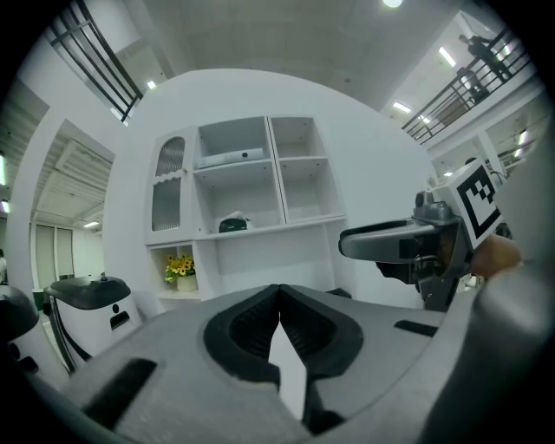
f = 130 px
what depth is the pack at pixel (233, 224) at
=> 57.3 centimetres
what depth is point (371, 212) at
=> 65.4 centimetres
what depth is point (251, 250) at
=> 75.5 centimetres
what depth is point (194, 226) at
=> 52.5 centimetres
